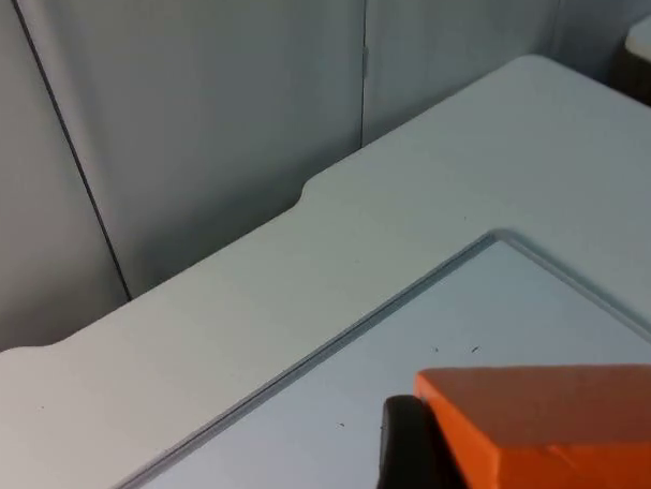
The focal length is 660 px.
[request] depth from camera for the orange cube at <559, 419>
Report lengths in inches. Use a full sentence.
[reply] Along the camera's viewing axis, the orange cube at <559, 419> is 3.7 inches out.
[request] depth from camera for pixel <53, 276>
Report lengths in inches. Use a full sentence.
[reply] Along the camera's viewing axis, pixel <53, 276> is 29.7 inches out.
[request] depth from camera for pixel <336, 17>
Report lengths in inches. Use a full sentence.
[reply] Along the camera's viewing axis, pixel <336, 17> is 31.8 inches out.
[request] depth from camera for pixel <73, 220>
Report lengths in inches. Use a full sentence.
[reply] Along the camera's viewing axis, pixel <73, 220> is 28.6 inches out.
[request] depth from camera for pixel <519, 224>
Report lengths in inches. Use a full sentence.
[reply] Along the camera's viewing axis, pixel <519, 224> is 32.3 inches out.
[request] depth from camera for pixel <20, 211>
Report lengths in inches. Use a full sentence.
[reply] Along the camera's viewing axis, pixel <20, 211> is 26.8 inches out.
